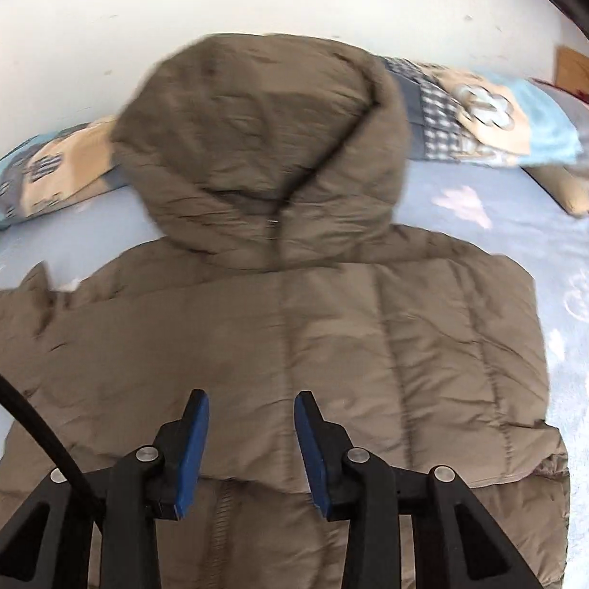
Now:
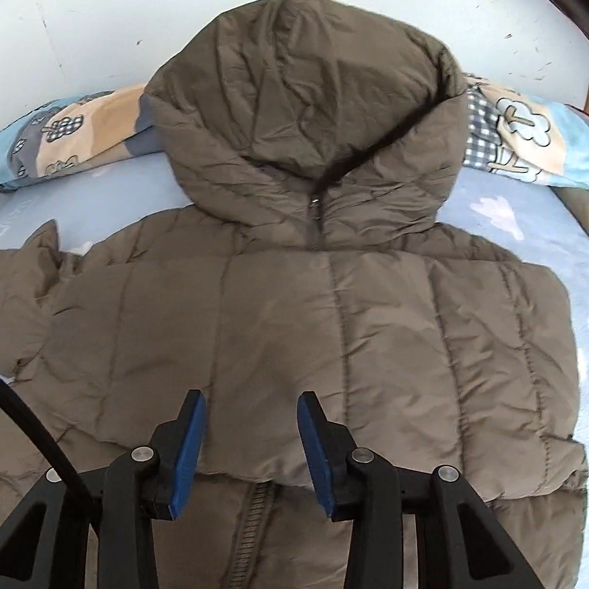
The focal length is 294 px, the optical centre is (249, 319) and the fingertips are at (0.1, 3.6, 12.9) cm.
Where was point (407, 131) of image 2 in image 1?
[344, 146]
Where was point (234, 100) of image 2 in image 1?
[185, 139]
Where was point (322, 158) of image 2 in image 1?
[273, 181]
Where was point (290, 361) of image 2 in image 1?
[240, 376]
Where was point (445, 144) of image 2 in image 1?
[384, 151]
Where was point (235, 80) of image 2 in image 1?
[183, 122]
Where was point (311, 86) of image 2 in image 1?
[248, 119]
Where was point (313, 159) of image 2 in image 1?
[263, 184]
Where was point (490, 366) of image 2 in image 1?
[434, 364]
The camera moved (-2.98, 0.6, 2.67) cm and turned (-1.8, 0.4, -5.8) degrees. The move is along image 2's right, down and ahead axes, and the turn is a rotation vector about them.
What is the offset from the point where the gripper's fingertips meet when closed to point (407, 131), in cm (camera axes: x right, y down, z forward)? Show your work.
Same point in image 1: (344, 146)
Lens distortion: too large to triangulate
Depth: about 15.7 cm
Right of the camera: about 11.4 cm
Down from the camera: about -13.6 cm
From the fingertips = (right, down, depth) - fingertips = (11.4, -13.6, 15.7) - (0.1, 3.6, 12.9) = (11.3, -17.2, 2.8) cm
If I closed now, would that point be between the fingertips? no
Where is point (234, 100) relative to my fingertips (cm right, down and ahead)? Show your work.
Same point in image 1: (185, 139)
Lens distortion: too large to triangulate
Depth: about 18.5 cm
Right of the camera: about -1.2 cm
Down from the camera: about -17.4 cm
From the fingertips = (right, down, depth) - fingertips = (-1.2, -17.4, 18.5) - (0.1, 3.6, 12.9) = (-1.3, -21.0, 5.6) cm
If I closed now, would that point be between the fingertips? no
